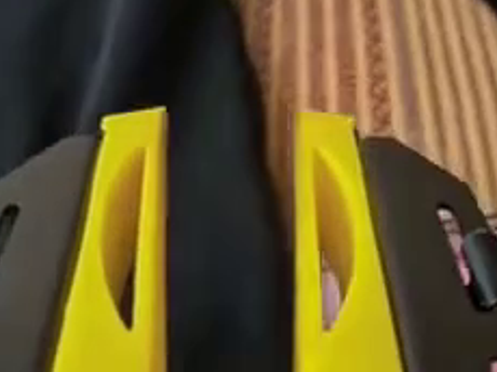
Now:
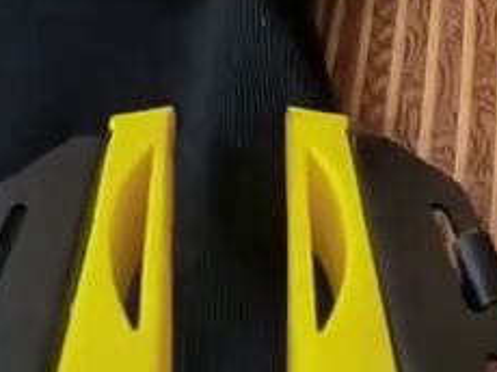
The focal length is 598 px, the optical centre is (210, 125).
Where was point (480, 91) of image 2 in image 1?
out of view
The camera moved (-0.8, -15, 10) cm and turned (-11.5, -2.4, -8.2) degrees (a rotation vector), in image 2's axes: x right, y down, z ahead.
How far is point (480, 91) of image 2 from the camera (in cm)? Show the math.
In image 1: out of view, so can't triangulate
Depth ~ 21.8 cm
